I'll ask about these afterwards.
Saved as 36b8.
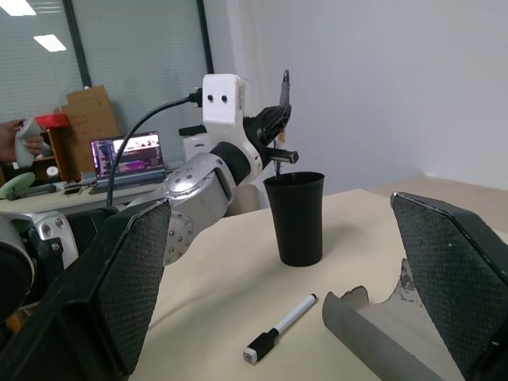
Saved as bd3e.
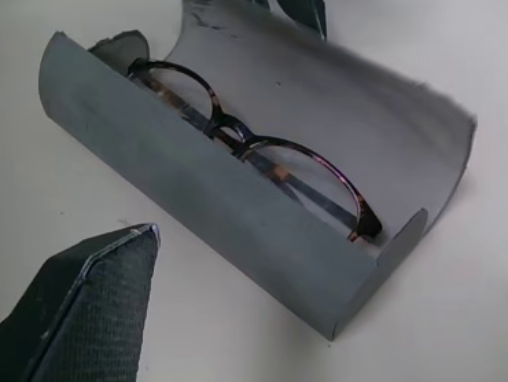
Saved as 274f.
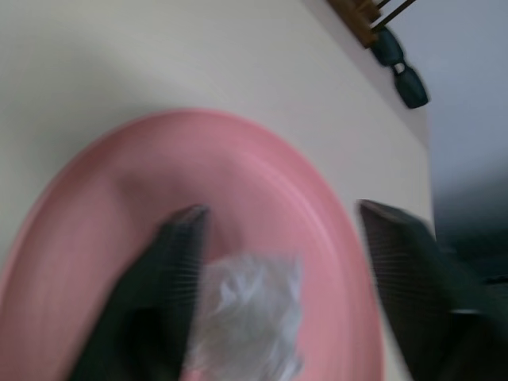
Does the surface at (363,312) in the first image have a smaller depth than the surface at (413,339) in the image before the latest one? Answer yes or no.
no
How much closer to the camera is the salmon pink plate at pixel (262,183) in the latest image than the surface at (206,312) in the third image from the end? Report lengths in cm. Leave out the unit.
14.1
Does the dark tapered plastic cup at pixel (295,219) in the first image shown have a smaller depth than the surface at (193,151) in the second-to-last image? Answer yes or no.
no
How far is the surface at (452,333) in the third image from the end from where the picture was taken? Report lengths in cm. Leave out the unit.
7.1
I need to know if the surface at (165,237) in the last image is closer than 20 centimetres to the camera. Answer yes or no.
yes
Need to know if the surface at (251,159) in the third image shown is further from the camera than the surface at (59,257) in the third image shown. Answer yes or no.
yes
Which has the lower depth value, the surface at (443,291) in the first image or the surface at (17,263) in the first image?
surface at (443,291) in the first image
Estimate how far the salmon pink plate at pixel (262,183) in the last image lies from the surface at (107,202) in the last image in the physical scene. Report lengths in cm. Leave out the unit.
10.0
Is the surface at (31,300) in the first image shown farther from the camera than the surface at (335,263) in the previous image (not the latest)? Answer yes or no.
yes
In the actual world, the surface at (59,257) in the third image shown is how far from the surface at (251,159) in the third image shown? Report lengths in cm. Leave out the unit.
12.4
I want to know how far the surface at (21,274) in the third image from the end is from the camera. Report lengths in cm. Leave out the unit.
20.4
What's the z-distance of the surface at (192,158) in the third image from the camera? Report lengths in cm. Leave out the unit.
17.4
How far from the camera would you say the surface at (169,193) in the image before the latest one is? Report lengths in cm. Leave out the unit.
19.9
